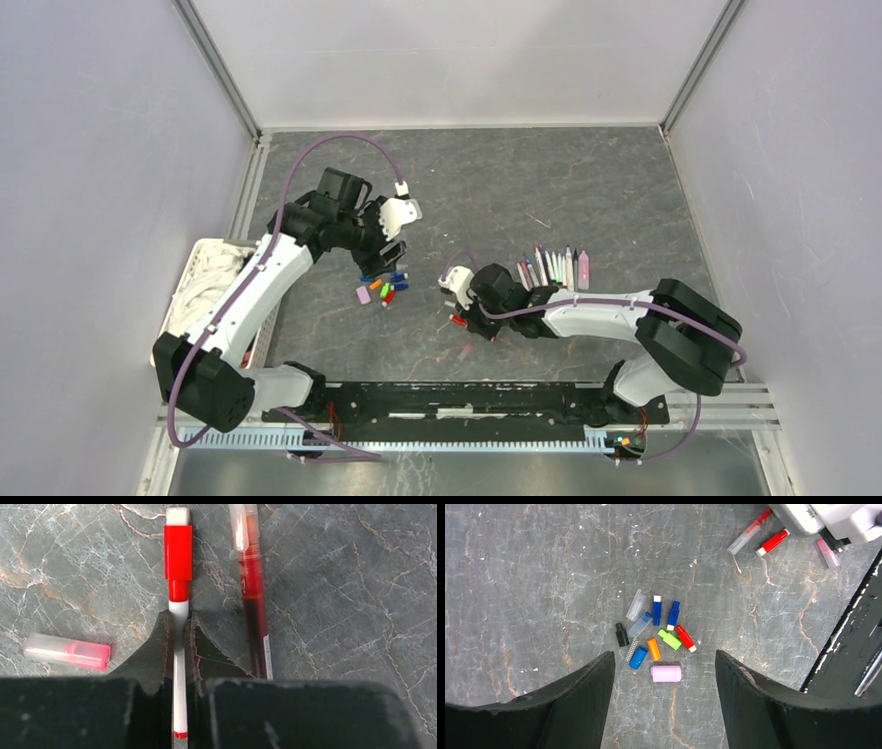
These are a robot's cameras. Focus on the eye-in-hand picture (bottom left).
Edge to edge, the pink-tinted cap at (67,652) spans 1.2 cm.
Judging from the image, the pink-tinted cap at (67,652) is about 4.5 cm long.
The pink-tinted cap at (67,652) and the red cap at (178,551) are 7.6 cm apart.
